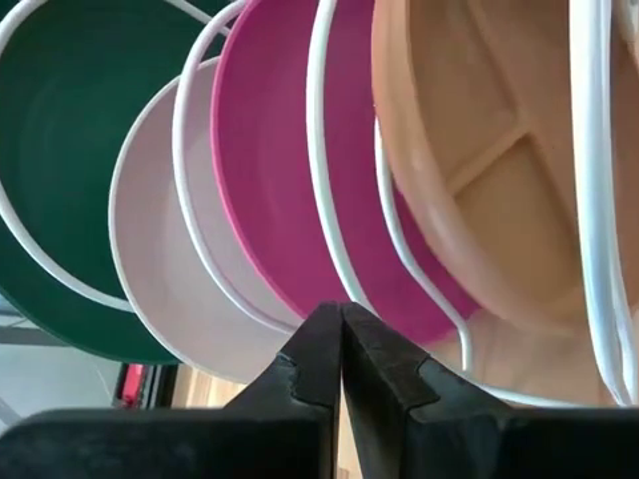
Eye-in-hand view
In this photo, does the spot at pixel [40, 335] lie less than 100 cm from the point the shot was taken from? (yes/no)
no

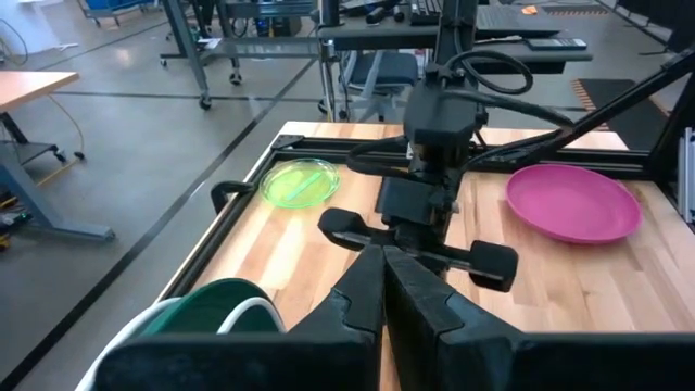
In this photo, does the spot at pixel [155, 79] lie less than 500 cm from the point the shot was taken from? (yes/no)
yes

